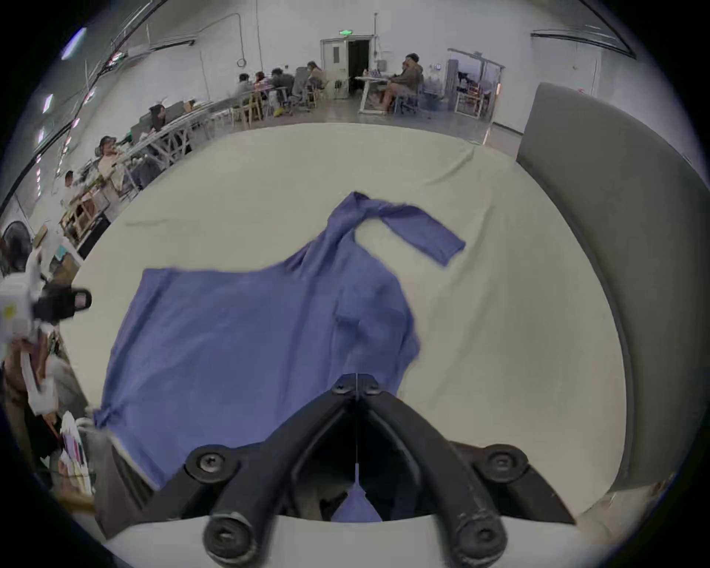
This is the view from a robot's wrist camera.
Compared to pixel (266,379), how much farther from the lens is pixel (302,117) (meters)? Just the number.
2.905
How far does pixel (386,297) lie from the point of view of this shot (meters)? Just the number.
0.293
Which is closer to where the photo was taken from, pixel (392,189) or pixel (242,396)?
pixel (242,396)
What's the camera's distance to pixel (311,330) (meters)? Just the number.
0.278
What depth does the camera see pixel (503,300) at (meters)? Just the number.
0.304
